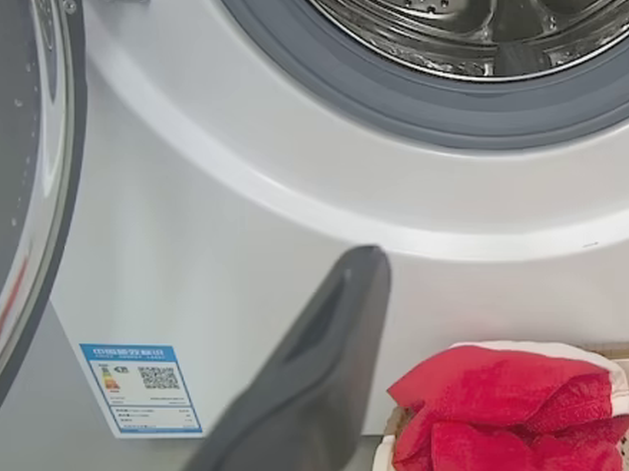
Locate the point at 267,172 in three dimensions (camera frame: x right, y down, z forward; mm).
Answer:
(-27, -40, 464)

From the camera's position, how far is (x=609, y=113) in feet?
1.29

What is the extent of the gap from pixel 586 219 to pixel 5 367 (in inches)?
13.09

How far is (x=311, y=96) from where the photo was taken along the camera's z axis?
427mm

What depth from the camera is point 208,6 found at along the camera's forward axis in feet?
1.30

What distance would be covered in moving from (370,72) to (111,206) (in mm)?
181

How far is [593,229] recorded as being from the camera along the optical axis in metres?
0.44

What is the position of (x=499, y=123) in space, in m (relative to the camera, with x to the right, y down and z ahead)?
(0.113, -0.067, 0.417)

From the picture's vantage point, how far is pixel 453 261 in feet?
1.54

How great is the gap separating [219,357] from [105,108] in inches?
8.38

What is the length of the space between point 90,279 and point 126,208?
2.89 inches

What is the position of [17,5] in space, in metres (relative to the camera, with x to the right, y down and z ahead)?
(-0.092, -0.075, 0.249)

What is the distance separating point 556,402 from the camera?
0.46 m

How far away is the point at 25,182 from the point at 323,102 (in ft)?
0.64

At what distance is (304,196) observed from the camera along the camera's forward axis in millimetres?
471

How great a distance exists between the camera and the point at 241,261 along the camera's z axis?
495 mm

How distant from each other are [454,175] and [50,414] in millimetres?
435

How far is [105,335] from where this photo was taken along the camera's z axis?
22.26 inches
